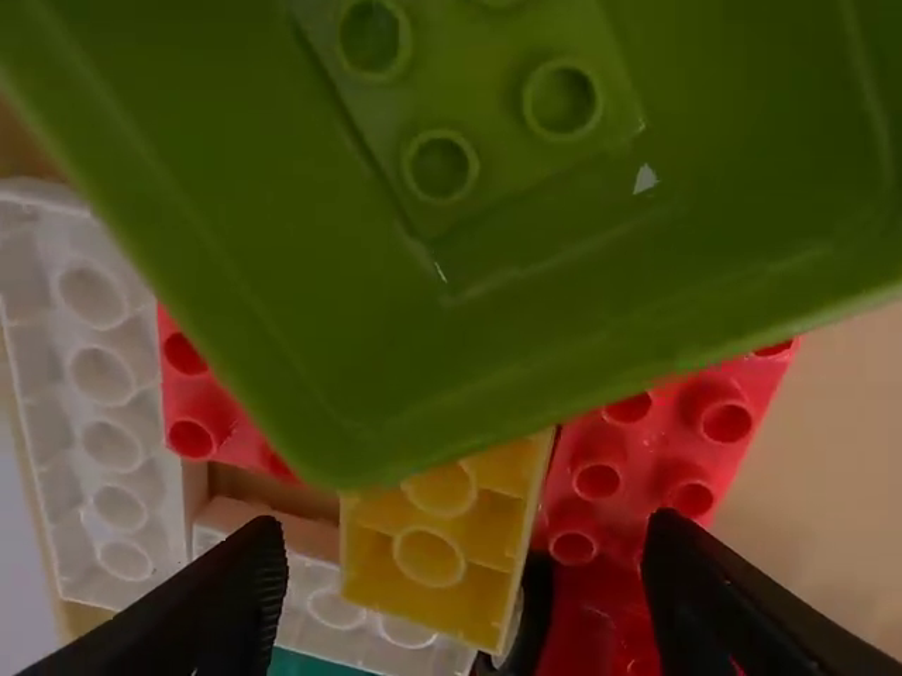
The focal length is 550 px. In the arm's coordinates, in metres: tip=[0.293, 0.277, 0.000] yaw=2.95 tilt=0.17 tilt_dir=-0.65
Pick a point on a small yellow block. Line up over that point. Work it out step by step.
Small yellow block: pixel (430, 549)
Where the gripper would land: (465, 542)
Offset right in the picture ≈ -0.005 m
Offset up in the picture ≈ 0.001 m
Picture right, in the arm's axes = (cos(yaw), sin(yaw)) = (cos(2.95), sin(2.95)) = (-0.982, 0.190)
Picture up, in the arm's axes = (-sin(yaw), cos(yaw)) = (-0.190, -0.982)
Move = offset right × picture right + offset up × picture up = -0.005 × (-0.982, 0.190) + 0.001 × (-0.190, -0.982) = (0.005, -0.002) m
New position = tip + move = (0.293, 0.277) + (0.005, -0.002) = (0.298, 0.275) m
Distance to move = √(0.005² + (-0.002)²) = 0.005 m
Already lined up (within 0.02 m)? 0.005 < 0.02, so yes
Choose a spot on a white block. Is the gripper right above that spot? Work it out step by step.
White block: pixel (99, 379)
Where the gripper would land: (465, 542)
Offset right in the picture ≈ -0.073 m
Offset up in the picture ≈ 0.021 m
Picture right, in the arm's axes = (cos(yaw), sin(yaw)) = (cos(2.95), sin(2.95)) = (-0.982, 0.190)
Picture up, in the arm's axes = (-sin(yaw), cos(yaw)) = (-0.190, -0.982)
Move = offset right × picture right + offset up × picture up = -0.073 × (-0.982, 0.190) + 0.021 × (-0.190, -0.982) = (0.068, -0.034) m
New position = tip + move = (0.293, 0.277) + (0.068, -0.034) = (0.361, 0.243) m
Distance to move = √(0.068² + (-0.034)²) = 0.076 m
Lined up (within 0.02 m)? 0.076 ≥ 0.02, so no
